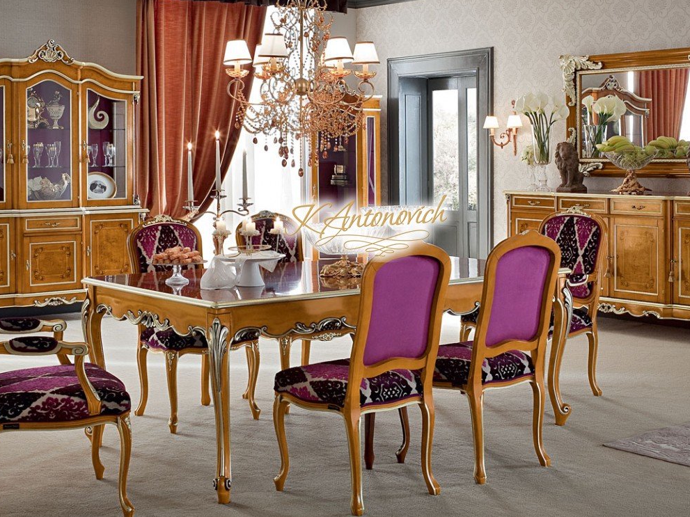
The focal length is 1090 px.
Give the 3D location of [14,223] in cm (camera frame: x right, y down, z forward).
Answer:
(-233, -25, 770)

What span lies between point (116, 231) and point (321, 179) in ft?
7.00

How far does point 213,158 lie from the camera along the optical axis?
29.8 feet

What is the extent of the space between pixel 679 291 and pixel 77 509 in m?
4.58

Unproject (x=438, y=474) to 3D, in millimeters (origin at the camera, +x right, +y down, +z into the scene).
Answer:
(364, 833, 4212)

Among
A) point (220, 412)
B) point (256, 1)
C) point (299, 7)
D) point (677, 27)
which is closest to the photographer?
point (220, 412)

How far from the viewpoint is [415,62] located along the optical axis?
9524 mm

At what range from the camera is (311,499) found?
3933mm

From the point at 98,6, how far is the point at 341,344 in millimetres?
3518

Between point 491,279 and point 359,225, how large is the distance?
134cm

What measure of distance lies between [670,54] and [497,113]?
1.77m

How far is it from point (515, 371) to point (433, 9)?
5.75 m

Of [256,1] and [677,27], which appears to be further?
[256,1]

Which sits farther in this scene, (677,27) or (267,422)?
(677,27)

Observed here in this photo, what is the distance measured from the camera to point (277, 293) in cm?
410

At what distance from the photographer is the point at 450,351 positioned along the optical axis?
4.34 metres

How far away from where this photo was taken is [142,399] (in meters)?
5.23

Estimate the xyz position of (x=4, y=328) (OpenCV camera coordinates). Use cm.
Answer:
(-120, 25, 387)

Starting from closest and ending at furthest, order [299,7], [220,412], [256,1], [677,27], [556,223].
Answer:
[220,412]
[299,7]
[556,223]
[677,27]
[256,1]

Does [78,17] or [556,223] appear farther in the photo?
[78,17]

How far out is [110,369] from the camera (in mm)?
6271

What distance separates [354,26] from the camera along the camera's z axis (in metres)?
10.0

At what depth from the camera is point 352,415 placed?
3.79m
